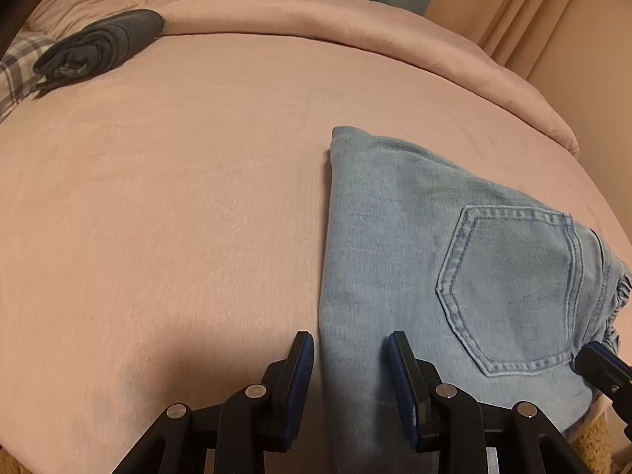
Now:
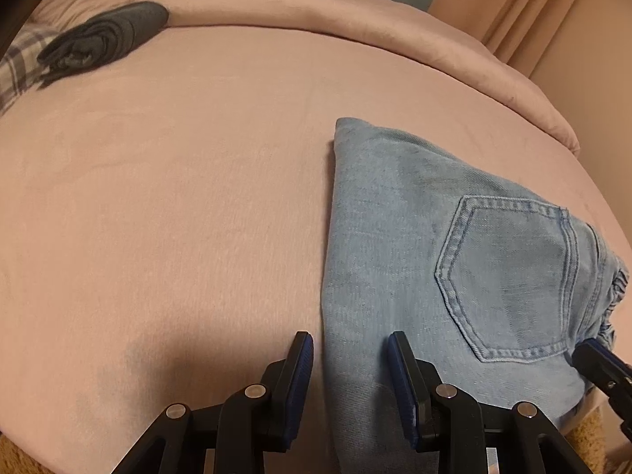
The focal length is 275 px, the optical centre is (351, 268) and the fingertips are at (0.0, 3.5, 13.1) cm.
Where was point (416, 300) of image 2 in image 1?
[417, 317]
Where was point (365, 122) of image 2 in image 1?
[362, 131]
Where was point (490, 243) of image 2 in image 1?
[493, 254]
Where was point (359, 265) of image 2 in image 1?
[357, 283]
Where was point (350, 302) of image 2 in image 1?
[349, 321]
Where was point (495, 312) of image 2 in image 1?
[498, 325]
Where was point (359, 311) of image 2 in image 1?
[357, 330]
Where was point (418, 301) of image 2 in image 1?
[418, 317]
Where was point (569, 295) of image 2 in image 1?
[574, 304]
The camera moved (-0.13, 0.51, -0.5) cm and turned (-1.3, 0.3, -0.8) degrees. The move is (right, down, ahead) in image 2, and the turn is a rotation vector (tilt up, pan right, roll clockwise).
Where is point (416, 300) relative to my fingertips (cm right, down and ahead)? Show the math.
Match in image 1: (417, 317)
Lens distortion: too large to triangulate
Estimated depth ≈ 12.7 cm
Right of the camera = (x − centre x) × depth ÷ focal length = (416 − 351) × 12.7 ÷ 275 = 3.0 cm
Down from the camera = (y − centre y) × depth ÷ focal length = (300 − 268) × 12.7 ÷ 275 = 1.5 cm
From the fingertips = (right, down, depth) − fingertips = (3.0, 1.5, 12.7) − (0.0, 3.5, 13.1) = (3.0, -2.0, -0.4) cm
Would closing now pinch that exact spot? no
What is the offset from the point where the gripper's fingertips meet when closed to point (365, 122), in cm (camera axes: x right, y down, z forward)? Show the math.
Match in image 1: (362, 131)
Lens distortion: too large to triangulate
Estimated depth ≈ 15.7 cm
Right of the camera ≈ 0.9 cm
Down from the camera ≈ -9.3 cm
From the fingertips = (right, down, depth) − fingertips = (0.9, -9.3, 15.7) − (0.0, 3.5, 13.1) = (0.9, -12.8, 2.6) cm
Would closing now pinch that exact spot? no
